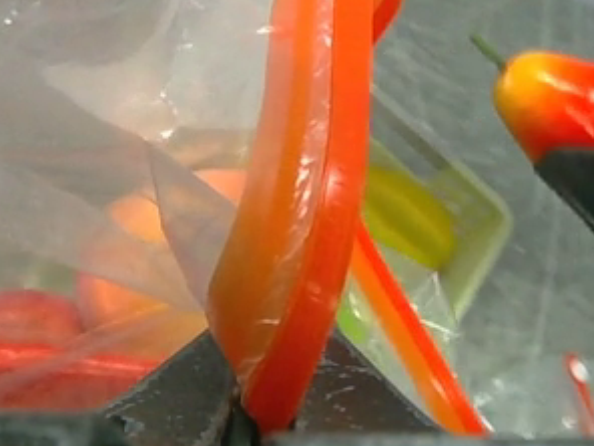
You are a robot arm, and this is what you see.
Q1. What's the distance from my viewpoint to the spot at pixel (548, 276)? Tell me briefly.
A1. It's 26.8 inches away.

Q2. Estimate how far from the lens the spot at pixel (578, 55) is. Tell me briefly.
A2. About 33.6 inches.

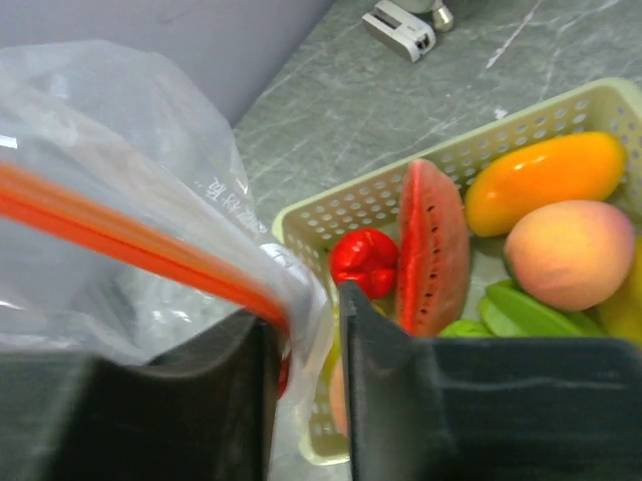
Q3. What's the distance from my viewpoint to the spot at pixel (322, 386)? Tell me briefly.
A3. It's 12.2 inches away.

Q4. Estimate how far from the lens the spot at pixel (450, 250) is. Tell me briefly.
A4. About 12.6 inches.

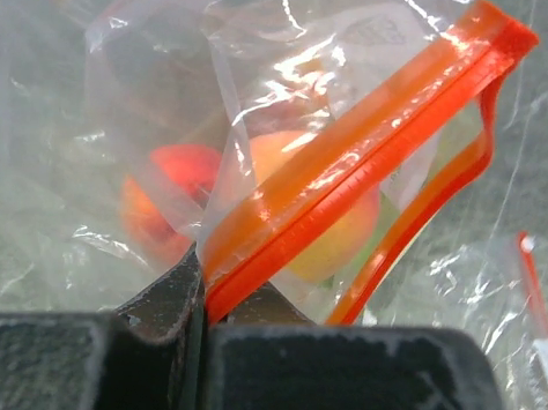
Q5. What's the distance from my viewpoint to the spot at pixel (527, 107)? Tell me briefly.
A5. It's 23.9 inches away.

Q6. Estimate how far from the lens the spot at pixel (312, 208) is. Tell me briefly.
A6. About 2.3 inches.

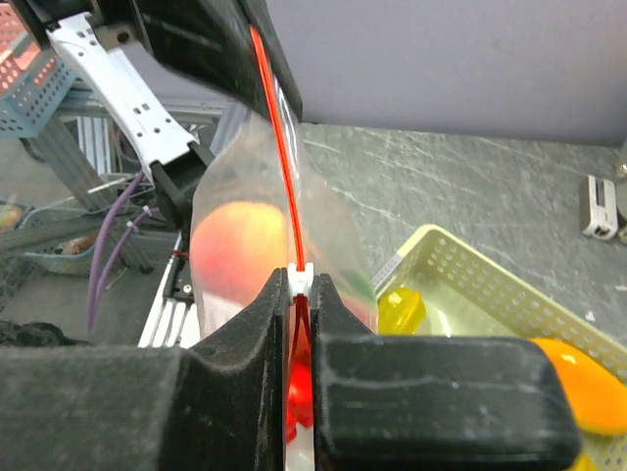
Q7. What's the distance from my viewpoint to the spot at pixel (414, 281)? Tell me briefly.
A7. It's 19.8 inches away.

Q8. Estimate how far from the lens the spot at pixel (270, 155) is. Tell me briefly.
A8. About 6.9 inches.

